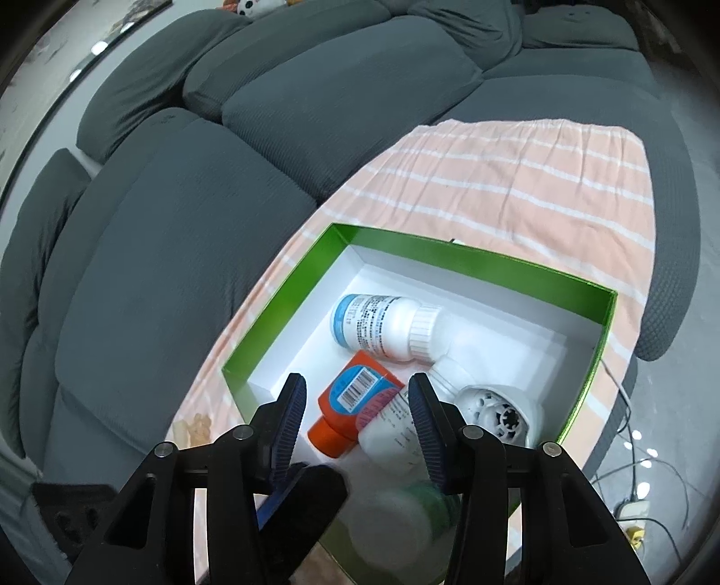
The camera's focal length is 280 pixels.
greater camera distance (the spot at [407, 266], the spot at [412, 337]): the spot at [407, 266]
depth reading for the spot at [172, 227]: 39.9 centimetres
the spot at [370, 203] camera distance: 43.6 centimetres
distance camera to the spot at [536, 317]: 18.0 centimetres
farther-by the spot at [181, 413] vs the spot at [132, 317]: 8.3 centimetres
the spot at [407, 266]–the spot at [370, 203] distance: 21.3 centimetres
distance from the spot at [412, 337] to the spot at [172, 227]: 45.1 centimetres
